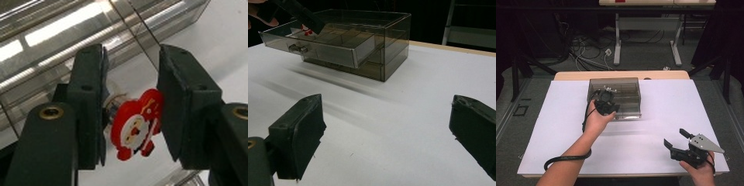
the spot at pixel 96,113 depth: 82 millimeters
d(the spot at pixel 96,113, the spot at pixel 134,87): 134 millimeters
the spot at pixel 61,133 range from camera: 66 millimeters
proximity winner the spot at pixel 45,113 vs the spot at pixel 142,109: the spot at pixel 45,113
